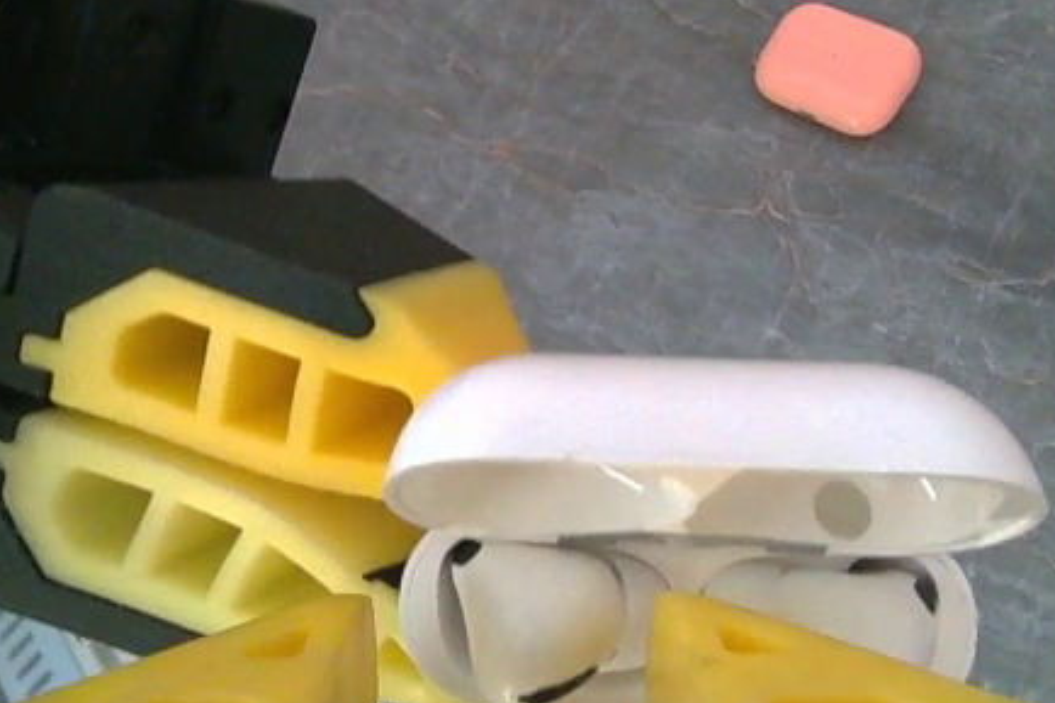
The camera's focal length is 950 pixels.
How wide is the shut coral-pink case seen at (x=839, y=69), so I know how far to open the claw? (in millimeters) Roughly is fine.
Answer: 59 millimetres
